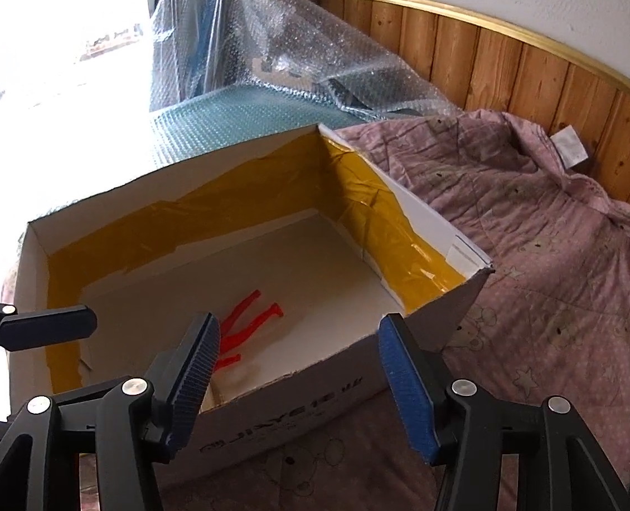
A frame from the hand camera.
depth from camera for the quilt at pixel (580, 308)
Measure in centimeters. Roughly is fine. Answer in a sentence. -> The estimated depth of the quilt at pixel (580, 308) from the camera is 31 centimeters.
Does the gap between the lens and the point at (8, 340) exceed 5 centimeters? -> yes
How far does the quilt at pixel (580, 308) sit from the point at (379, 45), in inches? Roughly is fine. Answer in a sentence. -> Measured in 3D, the distance from the point at (379, 45) to the quilt at pixel (580, 308) is 24 inches.
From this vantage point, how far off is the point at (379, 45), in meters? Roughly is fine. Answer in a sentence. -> Seen from the camera, the point at (379, 45) lies at a depth of 0.63 meters.
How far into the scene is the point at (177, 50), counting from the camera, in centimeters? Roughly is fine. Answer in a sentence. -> From the viewpoint of this photo, the point at (177, 50) is 70 centimeters away.
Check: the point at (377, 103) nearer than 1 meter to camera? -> yes
